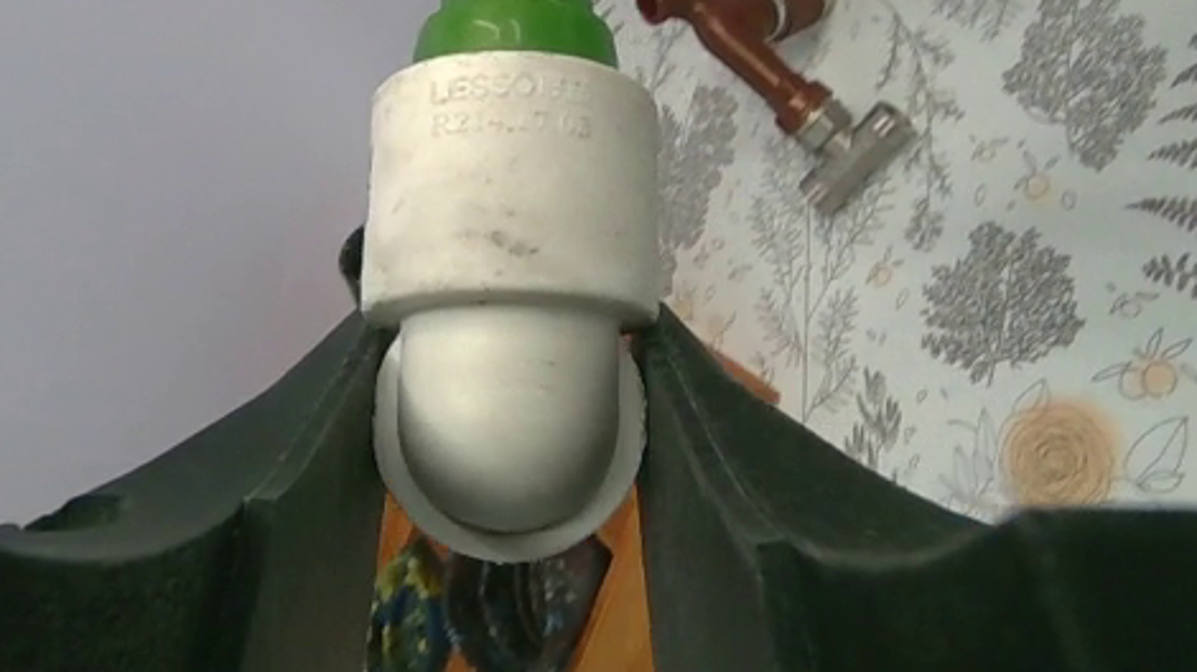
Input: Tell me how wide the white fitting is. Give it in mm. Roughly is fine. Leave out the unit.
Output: 36
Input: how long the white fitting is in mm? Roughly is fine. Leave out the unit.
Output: 60
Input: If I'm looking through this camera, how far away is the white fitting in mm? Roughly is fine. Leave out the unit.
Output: 114
